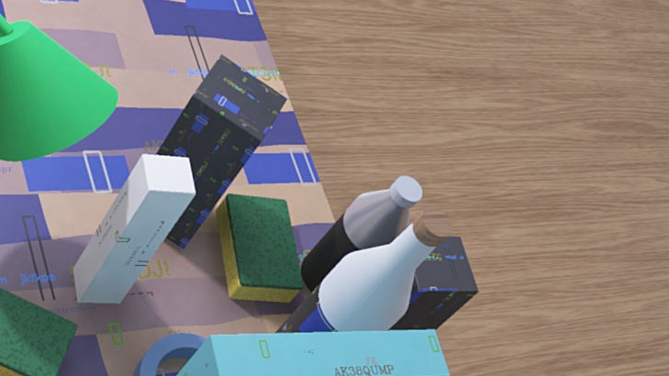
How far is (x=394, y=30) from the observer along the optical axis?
9.366 feet

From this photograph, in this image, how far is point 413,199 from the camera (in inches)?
47.17

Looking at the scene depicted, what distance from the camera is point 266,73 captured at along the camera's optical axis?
4.866 ft

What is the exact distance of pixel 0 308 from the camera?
1.10m

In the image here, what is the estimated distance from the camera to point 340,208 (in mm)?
2461

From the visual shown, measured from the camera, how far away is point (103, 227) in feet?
3.72

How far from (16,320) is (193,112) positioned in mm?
250

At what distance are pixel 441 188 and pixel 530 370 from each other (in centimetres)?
43.9

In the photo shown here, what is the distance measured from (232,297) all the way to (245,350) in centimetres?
39.3

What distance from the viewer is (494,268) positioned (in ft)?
8.44

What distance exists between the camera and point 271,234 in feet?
4.27

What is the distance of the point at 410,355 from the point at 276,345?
0.12 m

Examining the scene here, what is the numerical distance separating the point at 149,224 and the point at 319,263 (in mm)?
251

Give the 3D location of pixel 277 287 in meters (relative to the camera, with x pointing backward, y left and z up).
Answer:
(-1.268, 0.059, -0.104)

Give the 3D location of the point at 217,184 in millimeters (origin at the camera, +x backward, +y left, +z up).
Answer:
(-1196, 114, 3)

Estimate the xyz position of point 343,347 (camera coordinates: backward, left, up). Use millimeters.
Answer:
(-922, -7, -120)

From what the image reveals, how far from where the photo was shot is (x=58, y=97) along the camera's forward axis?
1.02 m

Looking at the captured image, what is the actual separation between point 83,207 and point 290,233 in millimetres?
222
